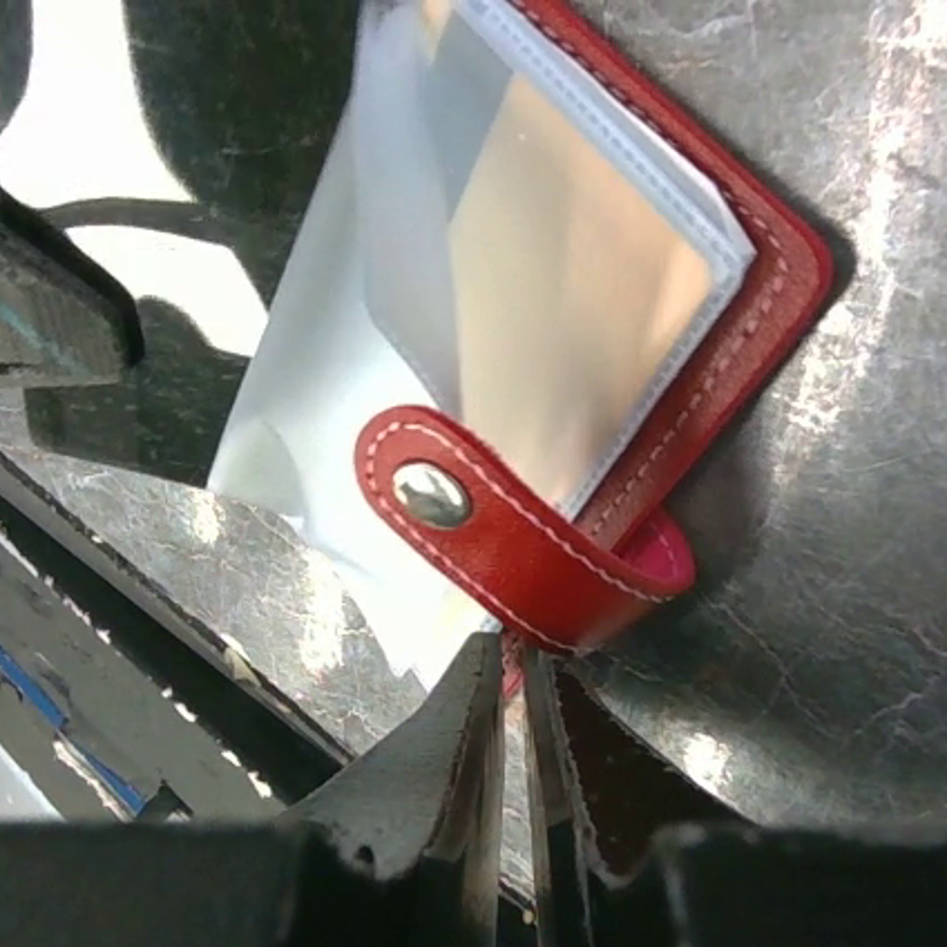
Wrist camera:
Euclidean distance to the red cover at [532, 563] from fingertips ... 3 cm.
